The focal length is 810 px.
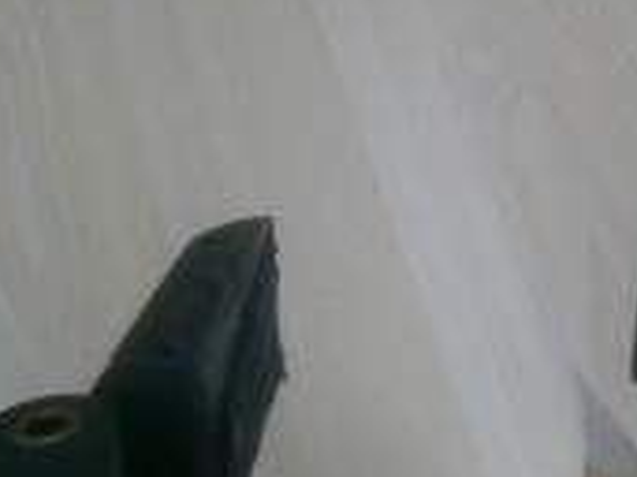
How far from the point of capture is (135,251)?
0.991 feet

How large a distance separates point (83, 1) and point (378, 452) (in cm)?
21.6

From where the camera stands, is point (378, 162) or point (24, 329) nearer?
point (24, 329)

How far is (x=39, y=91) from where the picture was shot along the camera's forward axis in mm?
325

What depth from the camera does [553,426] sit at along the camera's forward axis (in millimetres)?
278

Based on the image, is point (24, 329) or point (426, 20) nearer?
point (24, 329)

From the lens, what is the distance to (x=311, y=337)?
29.0 centimetres

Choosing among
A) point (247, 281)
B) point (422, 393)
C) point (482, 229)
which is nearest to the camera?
point (247, 281)

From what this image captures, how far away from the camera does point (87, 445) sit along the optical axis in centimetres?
6.6

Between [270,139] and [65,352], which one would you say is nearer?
[65,352]

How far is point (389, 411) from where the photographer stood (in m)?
0.281

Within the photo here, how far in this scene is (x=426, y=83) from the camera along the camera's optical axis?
325 mm

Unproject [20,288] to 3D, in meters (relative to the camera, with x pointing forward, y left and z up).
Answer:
(0.298, 0.105, -0.018)

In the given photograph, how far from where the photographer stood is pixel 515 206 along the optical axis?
0.306 metres

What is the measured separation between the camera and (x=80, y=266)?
0.986ft

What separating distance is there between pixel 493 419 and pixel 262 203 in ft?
0.379

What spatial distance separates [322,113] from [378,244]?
59 mm

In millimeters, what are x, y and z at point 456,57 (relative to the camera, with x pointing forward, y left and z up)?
(329, -57, 74)

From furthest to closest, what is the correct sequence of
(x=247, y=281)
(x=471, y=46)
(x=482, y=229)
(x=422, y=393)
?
(x=471, y=46) > (x=482, y=229) > (x=422, y=393) > (x=247, y=281)

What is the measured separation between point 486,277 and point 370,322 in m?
0.046

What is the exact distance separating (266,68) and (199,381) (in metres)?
0.269

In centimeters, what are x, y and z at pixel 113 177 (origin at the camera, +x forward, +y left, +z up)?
(31.3, 7.6, 2.3)

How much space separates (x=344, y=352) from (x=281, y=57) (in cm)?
12.3
